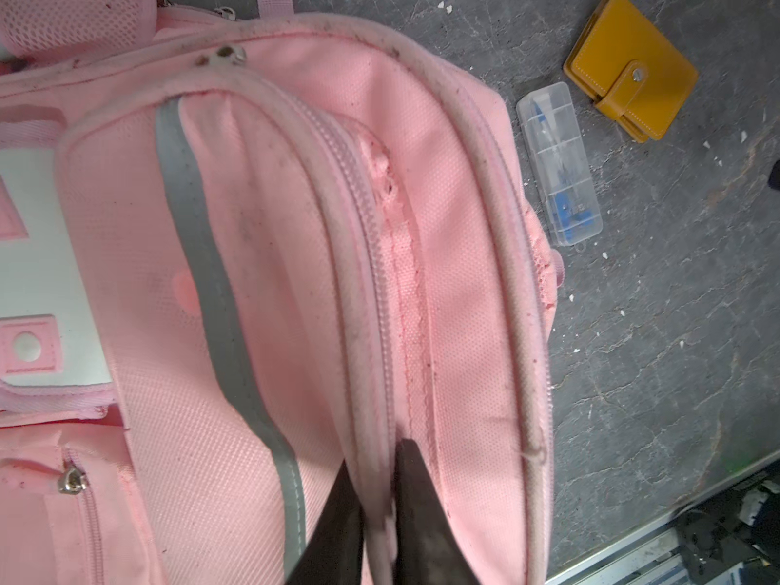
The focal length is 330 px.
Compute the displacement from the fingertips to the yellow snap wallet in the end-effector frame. right: 0.218 m, up: 0.114 m and forward: 0.265 m
